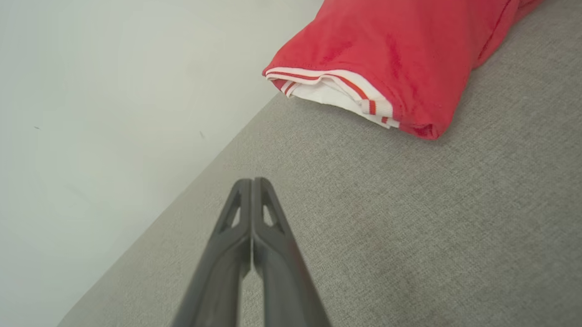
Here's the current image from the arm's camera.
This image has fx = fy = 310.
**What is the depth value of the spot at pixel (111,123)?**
557 millimeters, roughly.

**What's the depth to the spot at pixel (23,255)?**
It's about 614 millimeters away.

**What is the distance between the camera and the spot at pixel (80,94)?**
525 millimeters, roughly.

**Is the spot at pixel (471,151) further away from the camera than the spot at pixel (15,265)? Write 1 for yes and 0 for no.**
0

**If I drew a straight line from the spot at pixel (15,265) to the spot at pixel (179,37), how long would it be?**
roughly 629 millimeters

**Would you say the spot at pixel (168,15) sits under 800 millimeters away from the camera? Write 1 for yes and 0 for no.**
1

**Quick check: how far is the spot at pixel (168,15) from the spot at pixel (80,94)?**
About 215 millimeters, straight-line.

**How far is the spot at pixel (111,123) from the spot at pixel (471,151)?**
Approximately 581 millimeters.

